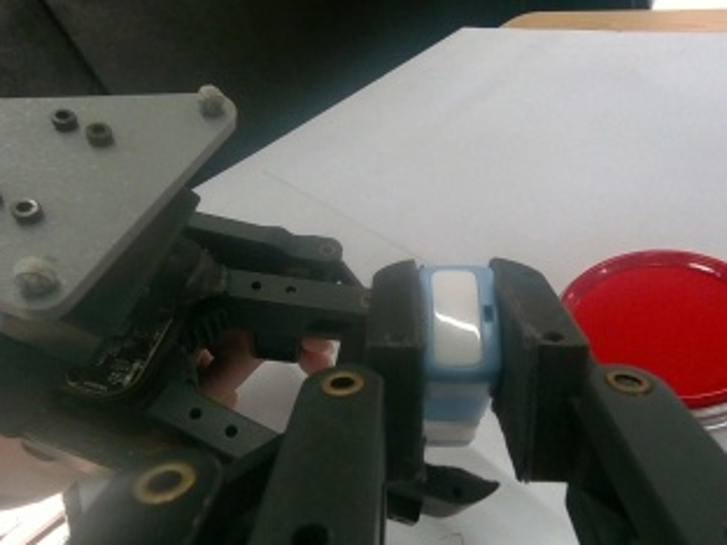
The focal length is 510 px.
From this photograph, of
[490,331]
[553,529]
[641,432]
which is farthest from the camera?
[553,529]

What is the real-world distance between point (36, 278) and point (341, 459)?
0.193 feet

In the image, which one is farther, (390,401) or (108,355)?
(108,355)

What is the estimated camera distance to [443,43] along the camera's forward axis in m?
0.54

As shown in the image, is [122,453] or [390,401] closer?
[390,401]

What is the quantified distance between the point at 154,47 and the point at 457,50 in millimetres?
723

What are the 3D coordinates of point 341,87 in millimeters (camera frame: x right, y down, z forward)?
(-49, -432, 1191)

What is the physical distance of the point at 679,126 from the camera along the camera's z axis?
0.934 feet

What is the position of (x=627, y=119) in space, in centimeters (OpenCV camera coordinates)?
(17.0, -9.8, 31.0)

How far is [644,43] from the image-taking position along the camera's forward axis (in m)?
0.38

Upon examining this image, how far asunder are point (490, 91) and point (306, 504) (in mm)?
415

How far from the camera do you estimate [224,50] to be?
3.449 ft

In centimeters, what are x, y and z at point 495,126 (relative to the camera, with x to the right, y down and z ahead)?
(9.8, -10.8, 36.6)

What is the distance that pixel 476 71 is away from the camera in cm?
45.3

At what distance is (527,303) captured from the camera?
3.21 inches

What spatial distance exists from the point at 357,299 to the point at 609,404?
0.325 ft

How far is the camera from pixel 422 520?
173 mm

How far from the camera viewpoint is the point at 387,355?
74 millimetres

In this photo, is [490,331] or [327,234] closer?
[490,331]

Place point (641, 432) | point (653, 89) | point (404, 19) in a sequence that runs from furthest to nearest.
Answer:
point (404, 19) → point (653, 89) → point (641, 432)

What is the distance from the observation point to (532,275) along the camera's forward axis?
0.09 m

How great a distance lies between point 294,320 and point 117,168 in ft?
0.23

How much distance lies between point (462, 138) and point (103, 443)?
313 millimetres
